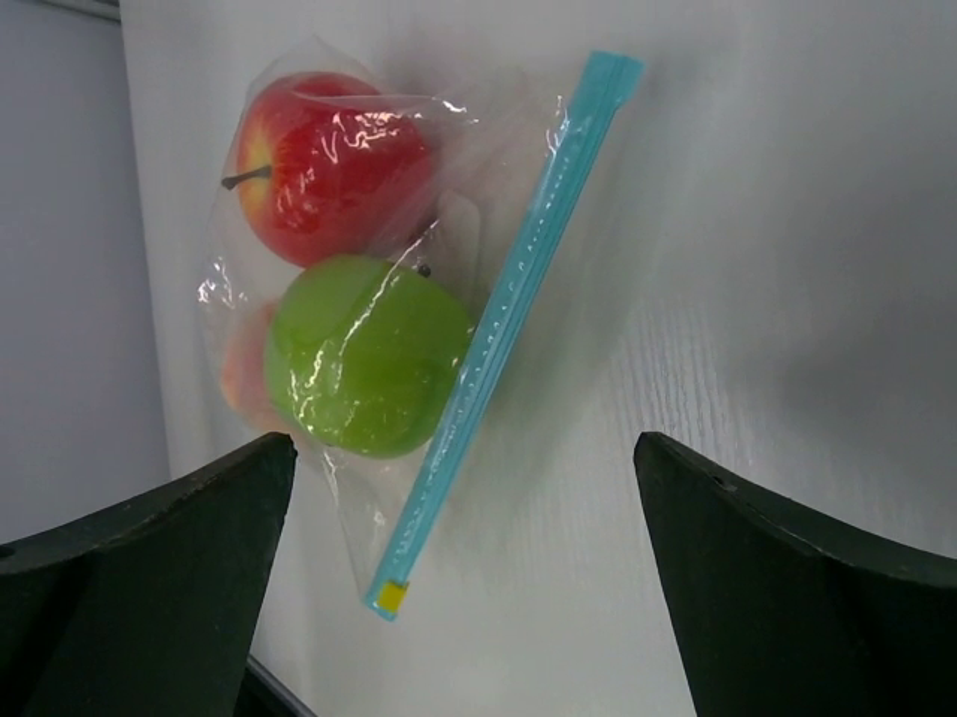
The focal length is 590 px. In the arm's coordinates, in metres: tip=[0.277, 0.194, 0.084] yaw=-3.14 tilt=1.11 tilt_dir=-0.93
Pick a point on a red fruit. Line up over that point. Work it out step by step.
Red fruit: pixel (334, 165)
Where the gripper would land: (628, 415)
Offset right in the image ≈ -0.089 m
Offset up in the image ≈ 0.088 m
Image right, in the arm's axes = (cos(yaw), sin(yaw)) = (cos(-3.14), sin(-3.14)) = (-1.000, -0.002)
Image up, in the arm's axes = (-sin(yaw), cos(yaw)) = (0.002, -1.000)
Move = offset right × image right + offset up × image up = -0.089 × (-1.000, -0.002) + 0.088 × (0.002, -1.000) = (0.089, -0.088) m
Target = tip + move = (0.277, 0.194) + (0.089, -0.088) = (0.366, 0.106) m
Length of the move = √(0.089² + (-0.088)²) = 0.125 m
Lined up before moving (within 0.02 m)? 0.125 ≥ 0.02, so no
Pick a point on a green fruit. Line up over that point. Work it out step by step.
Green fruit: pixel (367, 342)
Where the gripper would land: (628, 415)
Offset right in the image ≈ -0.062 m
Offset up in the image ≈ 0.023 m
Image right, in the arm's axes = (cos(yaw), sin(yaw)) = (cos(-3.14), sin(-3.14)) = (-1.000, -0.002)
Image up, in the arm's axes = (-sin(yaw), cos(yaw)) = (0.002, -1.000)
Move = offset right × image right + offset up × image up = -0.062 × (-1.000, -0.002) + 0.023 × (0.002, -1.000) = (0.062, -0.023) m
Target = tip + move = (0.277, 0.194) + (0.062, -0.023) = (0.339, 0.171) m
Length of the move = √(0.062² + (-0.023)²) = 0.066 m
Lined up before moving (within 0.02 m)? 0.066 ≥ 0.02, so no
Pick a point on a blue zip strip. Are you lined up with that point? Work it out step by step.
Blue zip strip: pixel (609, 78)
Where the gripper would land: (628, 415)
Offset right in the image ≈ 0.011 m, ignoring height (the point only appears left of the landing spot because of the viewpoint)
Offset up in the image ≈ 0.098 m
Image right, in the arm's axes = (cos(yaw), sin(yaw)) = (cos(-3.14), sin(-3.14)) = (-1.000, -0.002)
Image up, in the arm's axes = (-sin(yaw), cos(yaw)) = (0.002, -1.000)
Move = offset right × image right + offset up × image up = 0.011 × (-1.000, -0.002) + 0.098 × (0.002, -1.000) = (-0.011, -0.098) m
Target = tip + move = (0.277, 0.194) + (-0.011, -0.098) = (0.266, 0.096) m
Length of the move = √((-0.011)² + (-0.098)²) = 0.099 m
Lined up (within 0.02 m)? 0.099 ≥ 0.02, so no
